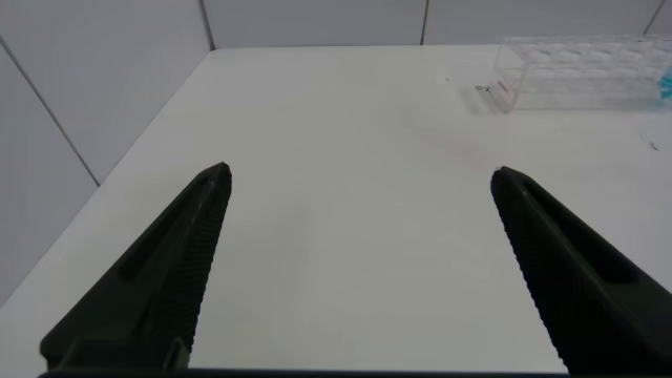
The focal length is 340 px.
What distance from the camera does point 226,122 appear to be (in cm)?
44.3

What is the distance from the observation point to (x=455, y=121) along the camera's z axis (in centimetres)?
43.3

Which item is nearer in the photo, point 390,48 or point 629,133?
point 629,133

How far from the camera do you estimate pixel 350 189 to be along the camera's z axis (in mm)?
340

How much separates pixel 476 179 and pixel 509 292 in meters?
0.132

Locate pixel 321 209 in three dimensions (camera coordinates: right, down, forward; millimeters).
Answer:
(-7, 20, 321)

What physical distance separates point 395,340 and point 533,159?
0.879ft

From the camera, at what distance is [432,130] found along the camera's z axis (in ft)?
1.369

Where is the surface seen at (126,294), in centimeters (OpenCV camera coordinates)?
(-4.1, 2.1, 6.7)

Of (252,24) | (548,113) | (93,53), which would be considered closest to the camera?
(93,53)

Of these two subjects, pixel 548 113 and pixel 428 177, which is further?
pixel 548 113

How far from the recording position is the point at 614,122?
16.66 inches

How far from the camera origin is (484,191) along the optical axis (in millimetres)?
333

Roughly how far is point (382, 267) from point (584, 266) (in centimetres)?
20.2

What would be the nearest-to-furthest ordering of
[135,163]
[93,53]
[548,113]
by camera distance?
[93,53] → [135,163] → [548,113]

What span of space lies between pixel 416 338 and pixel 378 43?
55.2cm

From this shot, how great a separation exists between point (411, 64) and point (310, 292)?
0.450m

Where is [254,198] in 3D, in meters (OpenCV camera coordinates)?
(-0.073, 0.011, 0.333)

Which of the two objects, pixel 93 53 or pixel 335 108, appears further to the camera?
pixel 335 108

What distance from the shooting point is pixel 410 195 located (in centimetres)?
33.2

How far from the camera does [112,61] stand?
0.368m

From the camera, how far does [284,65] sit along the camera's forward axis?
575mm

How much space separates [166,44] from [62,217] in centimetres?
28.9
